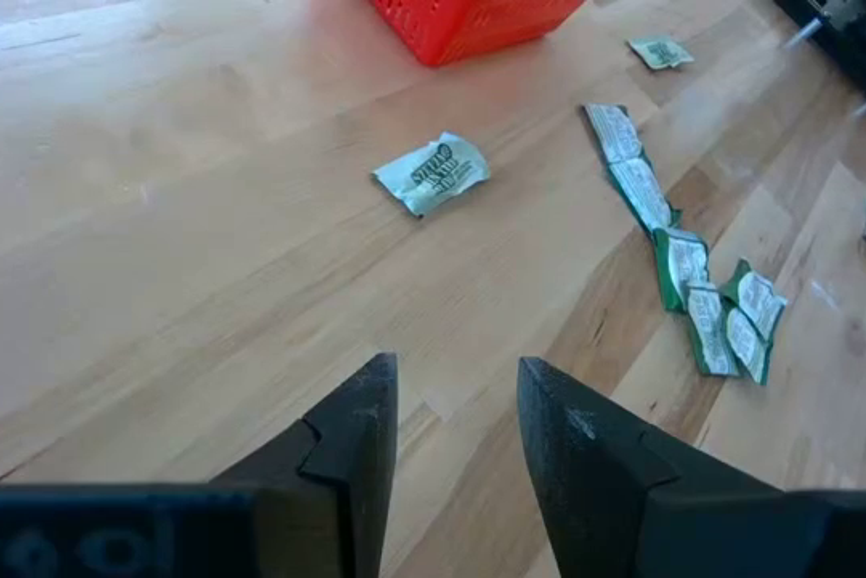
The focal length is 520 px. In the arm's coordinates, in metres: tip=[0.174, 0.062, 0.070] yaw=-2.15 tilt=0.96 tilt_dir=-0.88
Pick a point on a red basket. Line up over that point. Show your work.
Red basket: pixel (451, 29)
Going straight down, the gripper lands at: (353, 467)
Offset right in the image ≈ 0.023 m
Offset up in the image ≈ 0.205 m
Image right, in the arm's axes = (cos(yaw), sin(yaw)) = (cos(-2.15), sin(-2.15)) = (-0.547, -0.837)
Image up, in the arm's axes = (-sin(yaw), cos(yaw)) = (0.837, -0.547)
Move = offset right × image right + offset up × image up = 0.023 × (-0.547, -0.837) + 0.205 × (0.837, -0.547) = (0.159, -0.131) m
Goal = tip + move = (0.174, 0.062) + (0.159, -0.131) = (0.333, -0.069) m
Distance to move = √(0.159² + (-0.131)²) = 0.206 m
Lined up already (within 0.02 m)? 0.206 ≥ 0.02, so no
